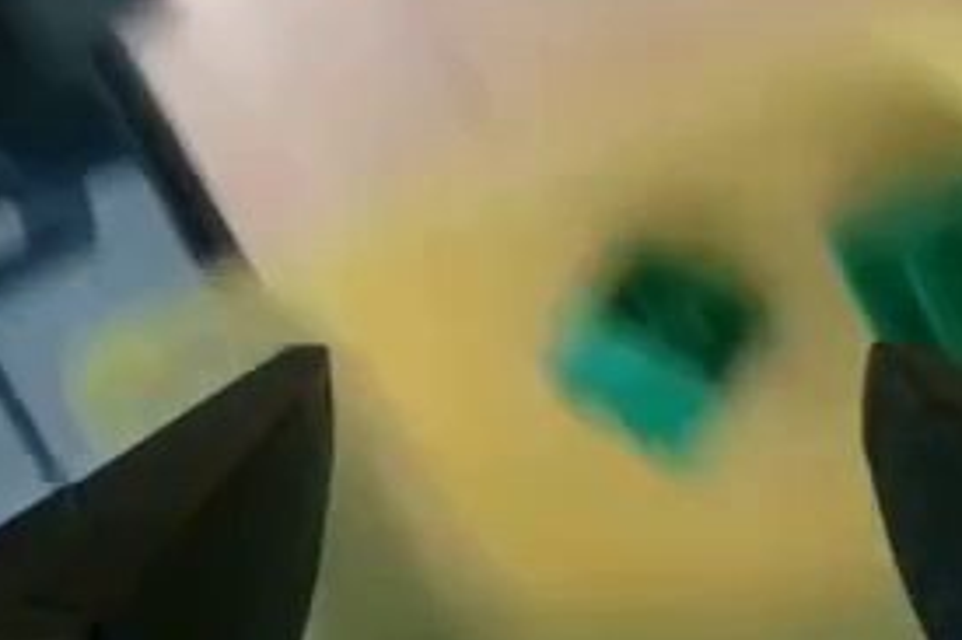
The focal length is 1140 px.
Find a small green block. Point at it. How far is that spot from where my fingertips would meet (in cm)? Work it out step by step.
Where the fingertips would meet: pixel (597, 389), depth ≈ 10.9 cm
Small green block: pixel (662, 330), depth ≈ 21.7 cm
Ahead = object depth - fingertip depth = 21.7 - 10.9 = 10.8 cm
Right of the fingertips ≈ 2.3 cm
Down from the fingertips ≈ 0.7 cm
Straight-line distance = √(ahead² + right² + down²) = √(10.8² + 2.3² + 0.7²) = 11.1 cm
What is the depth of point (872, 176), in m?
0.20
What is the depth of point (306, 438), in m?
0.09
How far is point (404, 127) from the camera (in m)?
0.25
